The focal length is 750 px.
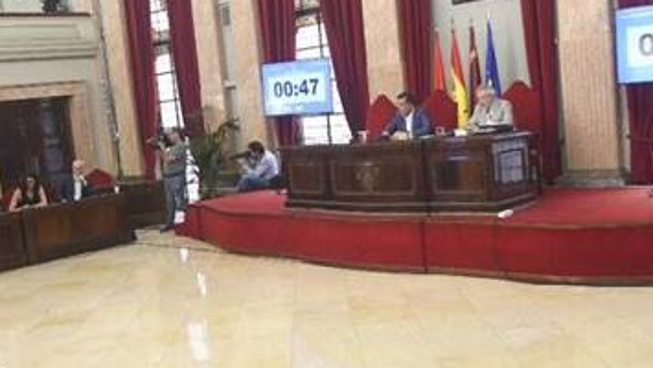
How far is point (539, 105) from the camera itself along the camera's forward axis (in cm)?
772

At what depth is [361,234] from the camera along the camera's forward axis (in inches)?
278

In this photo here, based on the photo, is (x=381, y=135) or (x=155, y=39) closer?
(x=381, y=135)

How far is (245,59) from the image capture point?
415 inches

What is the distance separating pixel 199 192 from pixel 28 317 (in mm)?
4416

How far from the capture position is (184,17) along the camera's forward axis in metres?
11.4

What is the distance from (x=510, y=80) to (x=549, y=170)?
3.55 feet

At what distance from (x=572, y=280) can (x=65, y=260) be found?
632 centimetres

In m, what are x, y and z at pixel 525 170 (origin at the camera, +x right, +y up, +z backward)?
(1.78, 0.12, -6.85)

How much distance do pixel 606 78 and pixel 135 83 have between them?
7.97 metres

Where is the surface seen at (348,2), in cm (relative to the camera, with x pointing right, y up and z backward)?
(25, 220, -920)

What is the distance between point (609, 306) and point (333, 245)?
284 cm

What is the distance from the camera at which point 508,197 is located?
6581 mm

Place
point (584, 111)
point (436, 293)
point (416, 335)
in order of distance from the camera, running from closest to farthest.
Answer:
point (416, 335), point (436, 293), point (584, 111)

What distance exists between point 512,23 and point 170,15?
226 inches

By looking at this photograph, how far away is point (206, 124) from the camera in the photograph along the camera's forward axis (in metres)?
11.2

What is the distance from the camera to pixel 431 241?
6.61 meters

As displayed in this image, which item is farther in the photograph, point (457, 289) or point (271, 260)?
point (271, 260)

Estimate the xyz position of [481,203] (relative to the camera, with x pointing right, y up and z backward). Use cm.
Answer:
(131, -17, -645)

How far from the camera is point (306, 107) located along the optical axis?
9.80 metres

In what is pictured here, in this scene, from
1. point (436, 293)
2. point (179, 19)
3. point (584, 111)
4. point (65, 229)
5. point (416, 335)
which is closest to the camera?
point (416, 335)

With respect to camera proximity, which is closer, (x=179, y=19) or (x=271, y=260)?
(x=271, y=260)

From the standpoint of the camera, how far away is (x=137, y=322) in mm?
6084
